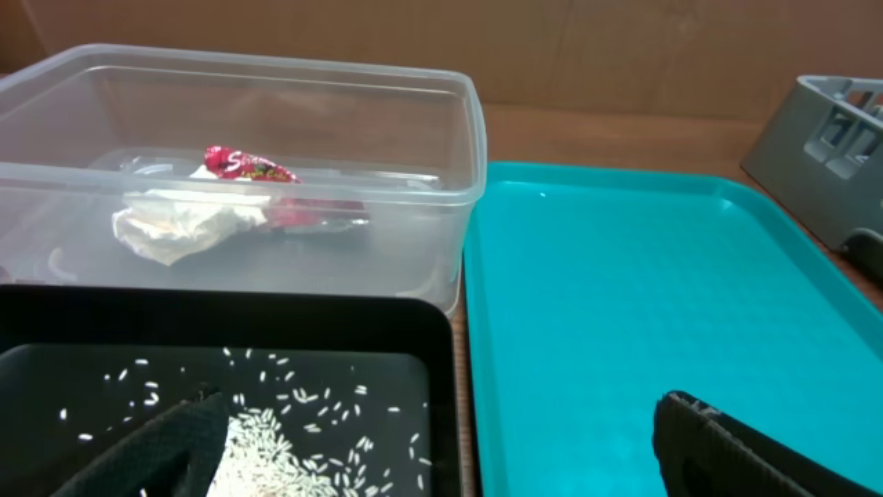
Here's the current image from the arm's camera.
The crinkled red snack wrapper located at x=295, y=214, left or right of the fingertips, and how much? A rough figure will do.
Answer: 8 cm left to line up with the crinkled red snack wrapper located at x=295, y=214.
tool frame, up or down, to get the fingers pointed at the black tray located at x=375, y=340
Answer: To aim directly at the black tray located at x=375, y=340, the end effector must shift, in its own frame, down.
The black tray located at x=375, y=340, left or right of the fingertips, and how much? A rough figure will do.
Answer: 4 cm left to line up with the black tray.
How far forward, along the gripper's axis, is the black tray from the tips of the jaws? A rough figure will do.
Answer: Looks like 15 cm.
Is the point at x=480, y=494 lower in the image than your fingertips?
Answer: Yes.
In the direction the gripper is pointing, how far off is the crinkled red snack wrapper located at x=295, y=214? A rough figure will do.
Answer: Approximately 16 cm.
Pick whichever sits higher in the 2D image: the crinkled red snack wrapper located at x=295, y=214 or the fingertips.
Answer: In the 2D image, the crinkled red snack wrapper located at x=295, y=214 appears higher than the fingertips.
